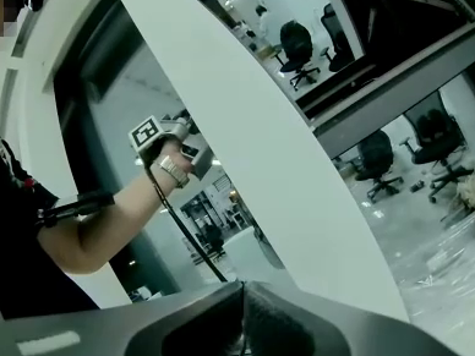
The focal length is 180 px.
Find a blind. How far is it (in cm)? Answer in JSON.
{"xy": [261, 142], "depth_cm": 16.8}
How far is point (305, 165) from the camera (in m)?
0.16
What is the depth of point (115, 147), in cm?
96.7
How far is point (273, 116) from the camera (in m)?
0.16
